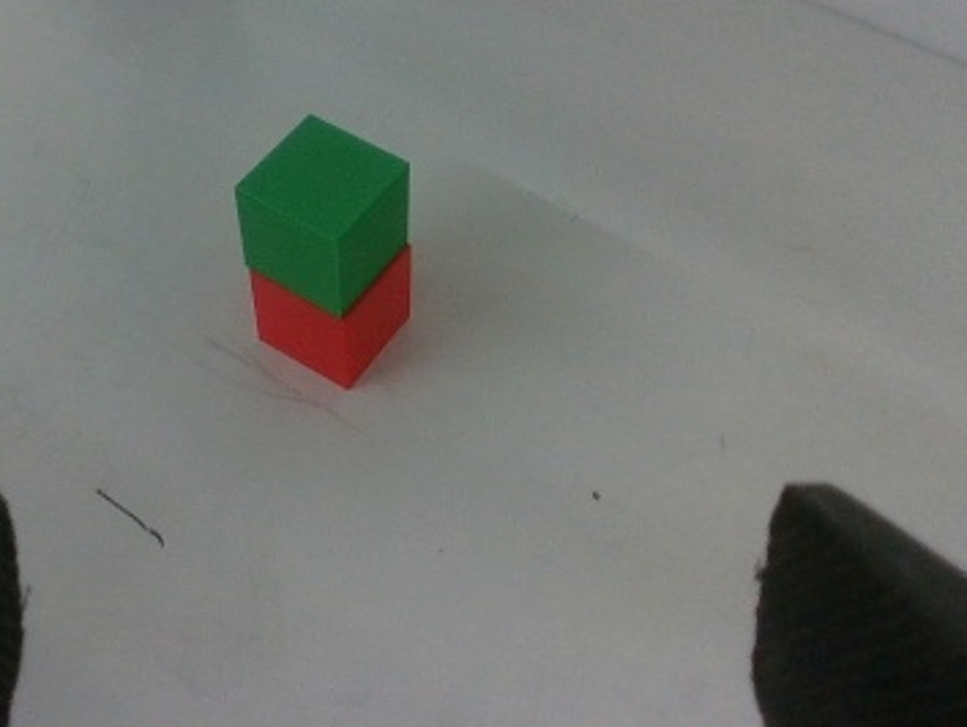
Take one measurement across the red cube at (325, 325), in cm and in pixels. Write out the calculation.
True size ~ 7.0 cm
Edges: (258, 337), (411, 312)
Size in pixels = sqrt((411 - 258)**2 + (337 - 312)**2) = 155 px
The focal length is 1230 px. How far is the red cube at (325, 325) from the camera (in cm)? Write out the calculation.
Depth = focal length * true size / size in pixels = 1230 * 7.0 / 155 = 55.5 cm
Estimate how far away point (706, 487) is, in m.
0.511
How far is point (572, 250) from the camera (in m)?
0.597
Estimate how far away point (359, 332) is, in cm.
52.5
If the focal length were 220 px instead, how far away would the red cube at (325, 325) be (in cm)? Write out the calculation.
Depth = focal length * true size / size in pixels = 220 * 7.0 / 155 = 9.9 cm
